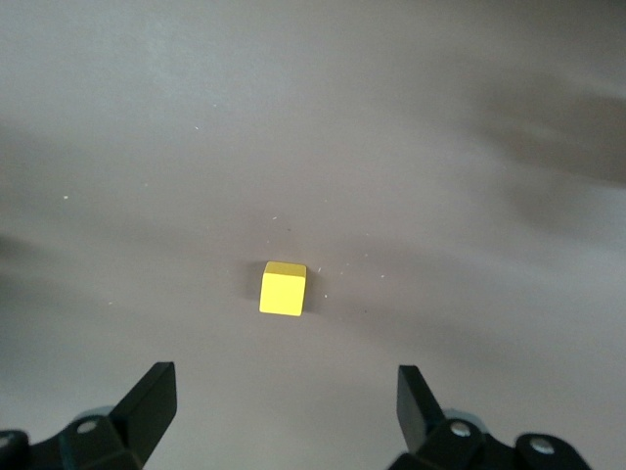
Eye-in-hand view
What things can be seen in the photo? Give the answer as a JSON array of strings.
["yellow block", "two black gripper fingers", "grey surface"]
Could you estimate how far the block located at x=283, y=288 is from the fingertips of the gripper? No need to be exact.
28 cm
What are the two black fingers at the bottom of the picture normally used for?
They are normally used for gripping and picking up objects.
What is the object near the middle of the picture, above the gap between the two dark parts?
It is a small yellow block.
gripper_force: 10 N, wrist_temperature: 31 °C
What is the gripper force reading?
The gripper force reading is 10 N.
